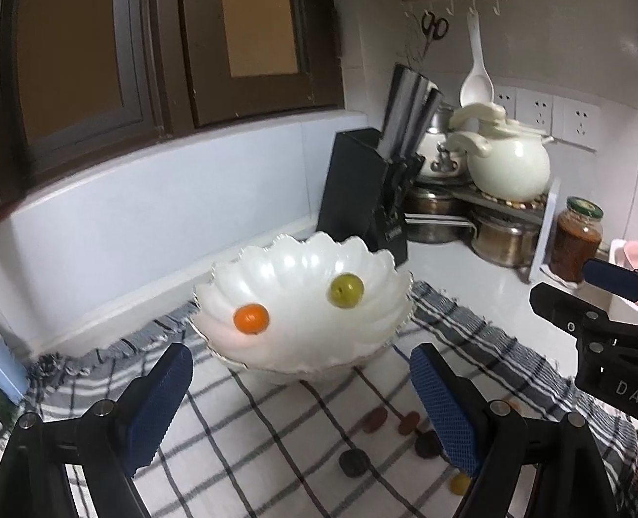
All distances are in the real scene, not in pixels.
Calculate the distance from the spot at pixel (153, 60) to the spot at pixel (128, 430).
approx. 547 millimeters

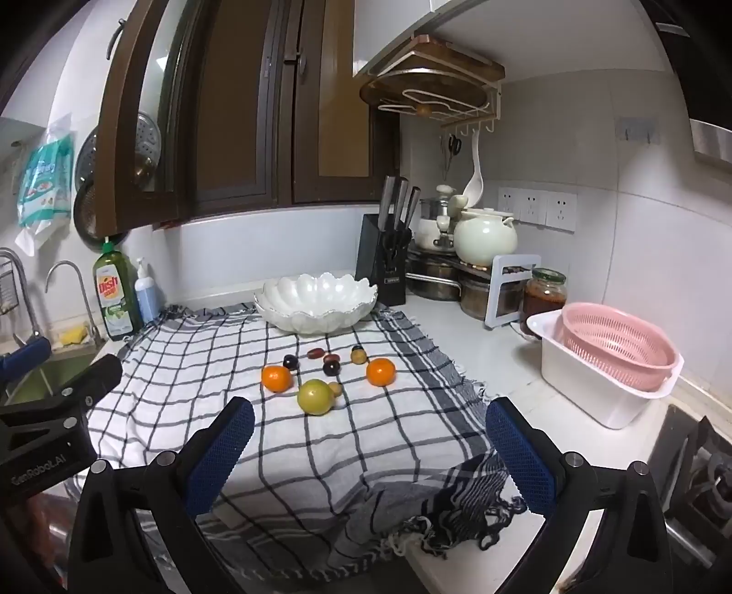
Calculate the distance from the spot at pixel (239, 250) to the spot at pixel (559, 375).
approx. 783 millimeters

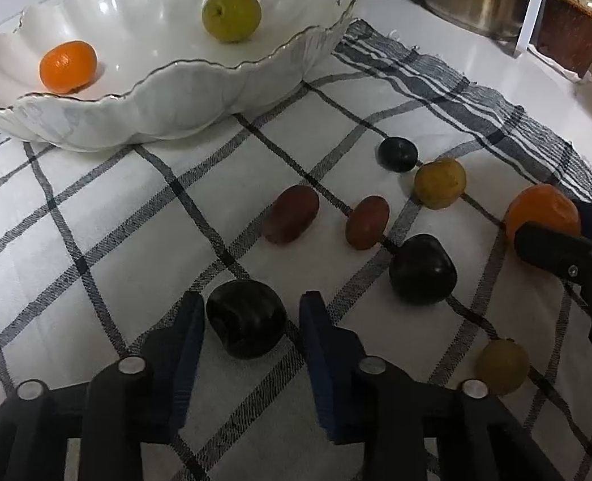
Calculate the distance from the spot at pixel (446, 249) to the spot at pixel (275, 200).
approx. 86 millimeters

